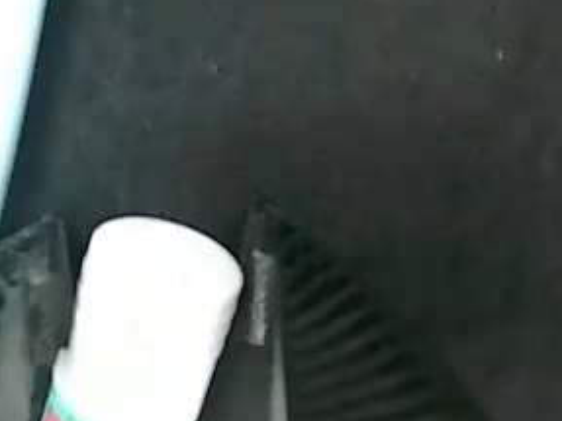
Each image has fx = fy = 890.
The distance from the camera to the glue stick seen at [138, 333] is 0.116 metres.
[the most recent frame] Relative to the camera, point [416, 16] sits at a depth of 0.117 metres.
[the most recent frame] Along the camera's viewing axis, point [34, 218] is 0.121 metres out.
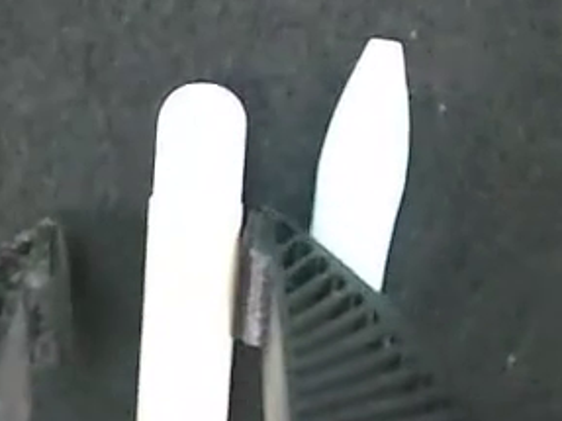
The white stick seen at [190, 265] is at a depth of 0.124 metres.
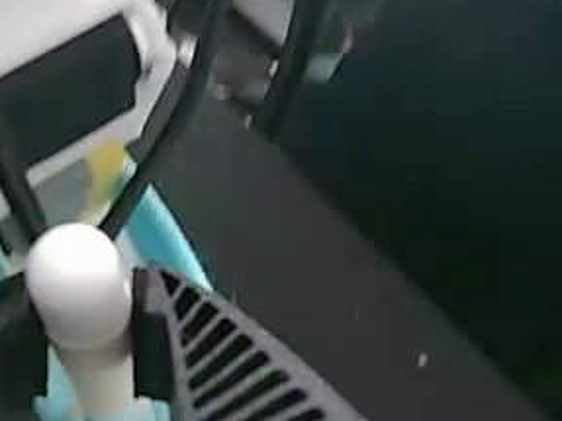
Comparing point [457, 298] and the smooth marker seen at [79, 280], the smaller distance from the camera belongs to the smooth marker seen at [79, 280].
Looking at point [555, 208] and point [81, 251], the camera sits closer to point [81, 251].
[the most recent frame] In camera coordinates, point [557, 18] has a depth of 0.669 metres.
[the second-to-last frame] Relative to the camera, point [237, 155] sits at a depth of 0.122 metres.
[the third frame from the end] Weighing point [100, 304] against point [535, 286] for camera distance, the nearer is point [100, 304].
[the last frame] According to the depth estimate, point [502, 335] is 0.828 metres from the camera.
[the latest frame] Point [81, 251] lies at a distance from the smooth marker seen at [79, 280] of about 0.004 metres.
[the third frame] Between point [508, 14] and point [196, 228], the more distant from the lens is point [508, 14].
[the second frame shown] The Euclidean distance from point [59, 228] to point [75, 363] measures 0.021 metres.
